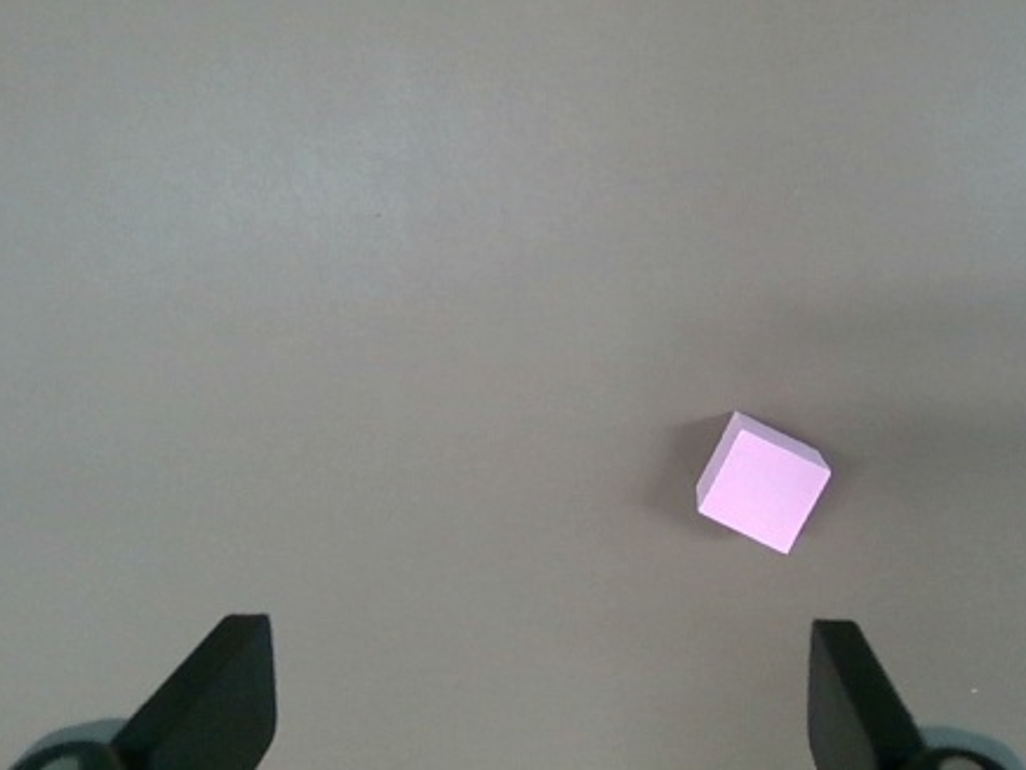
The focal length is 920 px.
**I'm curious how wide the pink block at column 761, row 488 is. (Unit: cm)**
7.0

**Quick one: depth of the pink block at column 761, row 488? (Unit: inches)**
22.4

